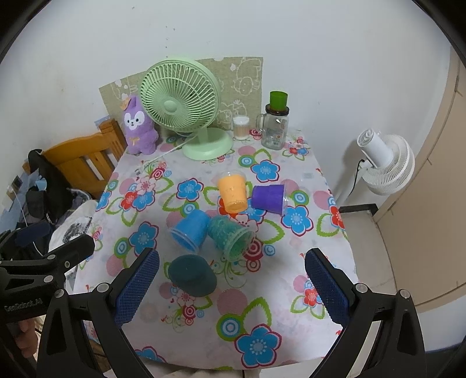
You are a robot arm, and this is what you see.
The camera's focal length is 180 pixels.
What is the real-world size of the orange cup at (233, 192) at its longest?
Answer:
around 0.093m
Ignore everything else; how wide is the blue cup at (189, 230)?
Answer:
around 0.063m
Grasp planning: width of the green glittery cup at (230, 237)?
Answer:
around 0.091m
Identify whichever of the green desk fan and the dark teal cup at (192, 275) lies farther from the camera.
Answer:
the green desk fan
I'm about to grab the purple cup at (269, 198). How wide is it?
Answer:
around 0.073m
